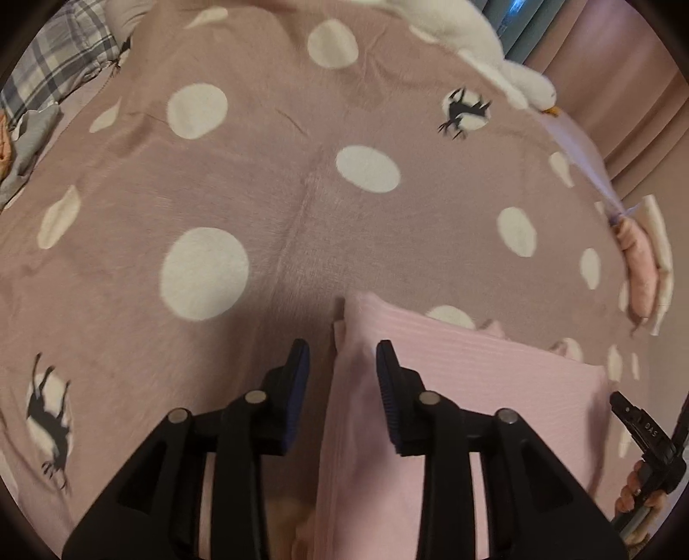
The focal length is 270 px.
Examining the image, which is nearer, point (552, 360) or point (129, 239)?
point (129, 239)

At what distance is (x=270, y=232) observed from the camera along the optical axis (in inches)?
7.56

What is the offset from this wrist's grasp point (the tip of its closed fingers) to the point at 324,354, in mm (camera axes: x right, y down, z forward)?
(-13, 12, 35)

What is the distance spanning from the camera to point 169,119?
189mm

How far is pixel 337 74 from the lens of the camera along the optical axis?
24.5 centimetres

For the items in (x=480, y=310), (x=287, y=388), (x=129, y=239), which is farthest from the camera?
(x=480, y=310)

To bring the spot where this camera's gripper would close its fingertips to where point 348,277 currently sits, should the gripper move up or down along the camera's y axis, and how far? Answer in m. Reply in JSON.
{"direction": "up", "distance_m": 0.038}

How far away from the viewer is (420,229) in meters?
0.235

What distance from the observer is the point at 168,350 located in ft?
0.452

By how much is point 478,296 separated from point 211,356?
0.735ft

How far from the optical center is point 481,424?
65mm

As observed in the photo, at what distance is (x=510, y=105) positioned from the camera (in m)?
0.295

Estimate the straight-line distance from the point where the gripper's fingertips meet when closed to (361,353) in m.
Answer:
0.009

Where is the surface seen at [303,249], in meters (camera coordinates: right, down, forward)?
(-0.031, -0.024, 0.194)

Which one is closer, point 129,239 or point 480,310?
point 129,239

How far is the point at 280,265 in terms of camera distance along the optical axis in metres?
0.183

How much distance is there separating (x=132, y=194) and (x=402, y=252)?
24.7cm

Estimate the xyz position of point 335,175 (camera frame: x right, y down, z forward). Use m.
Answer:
(-0.010, -0.098, 0.232)

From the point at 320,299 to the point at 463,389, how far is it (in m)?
0.131

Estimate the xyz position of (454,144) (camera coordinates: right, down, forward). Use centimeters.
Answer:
(13.8, -17.3, 28.1)

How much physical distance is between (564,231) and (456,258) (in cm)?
24.0

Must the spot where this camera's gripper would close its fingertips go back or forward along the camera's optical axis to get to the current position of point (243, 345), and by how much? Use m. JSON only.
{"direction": "forward", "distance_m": 0.024}

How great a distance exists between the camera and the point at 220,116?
0.706ft

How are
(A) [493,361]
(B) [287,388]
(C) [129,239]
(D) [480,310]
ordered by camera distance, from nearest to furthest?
(B) [287,388]
(C) [129,239]
(A) [493,361]
(D) [480,310]

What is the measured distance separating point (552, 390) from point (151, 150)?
18.70 inches

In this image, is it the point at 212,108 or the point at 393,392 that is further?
the point at 212,108
